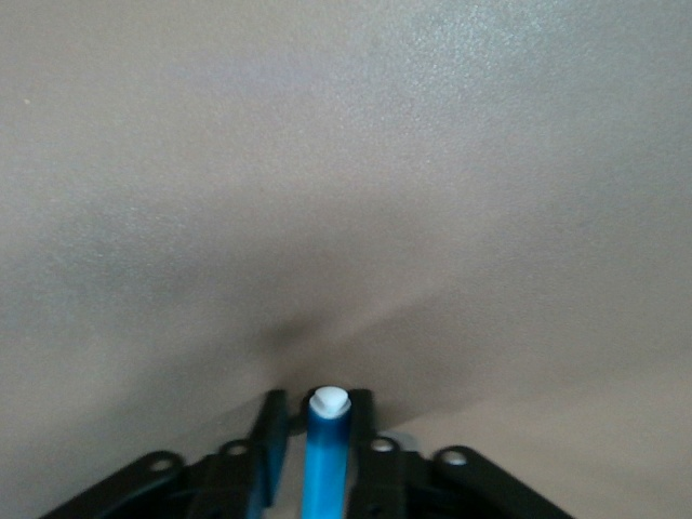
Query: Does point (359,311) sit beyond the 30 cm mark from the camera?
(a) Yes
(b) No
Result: b
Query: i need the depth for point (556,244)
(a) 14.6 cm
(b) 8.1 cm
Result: a
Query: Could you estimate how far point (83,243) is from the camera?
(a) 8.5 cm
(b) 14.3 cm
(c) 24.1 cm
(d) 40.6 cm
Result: b
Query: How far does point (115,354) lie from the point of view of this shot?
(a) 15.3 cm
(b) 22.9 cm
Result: a
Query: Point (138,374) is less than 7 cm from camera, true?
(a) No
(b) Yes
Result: a
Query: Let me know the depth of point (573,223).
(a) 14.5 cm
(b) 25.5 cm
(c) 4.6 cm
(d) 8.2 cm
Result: a
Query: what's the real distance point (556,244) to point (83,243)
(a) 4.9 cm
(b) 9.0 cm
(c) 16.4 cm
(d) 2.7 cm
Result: c
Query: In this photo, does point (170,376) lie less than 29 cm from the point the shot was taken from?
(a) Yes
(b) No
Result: a
